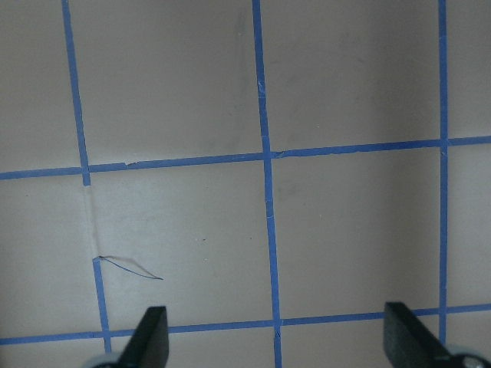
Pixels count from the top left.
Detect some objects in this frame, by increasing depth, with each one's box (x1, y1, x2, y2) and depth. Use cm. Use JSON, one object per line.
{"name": "blue tape", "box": [449, 136, 491, 146], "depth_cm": 47.8}
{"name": "blue tape", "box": [0, 167, 81, 180], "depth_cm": 48.2}
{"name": "blue tape", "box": [252, 0, 282, 368], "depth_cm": 50.5}
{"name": "blue tape", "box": [447, 304, 491, 314], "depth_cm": 51.1}
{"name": "blue tape", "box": [93, 258, 111, 353], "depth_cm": 51.1}
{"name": "blue tape", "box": [283, 308, 439, 326], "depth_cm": 51.3}
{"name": "blue tape", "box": [169, 320, 274, 334], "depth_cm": 51.4}
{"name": "blue tape", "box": [109, 330, 135, 337], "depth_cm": 51.4}
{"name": "blue tape", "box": [0, 332, 104, 345], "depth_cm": 51.5}

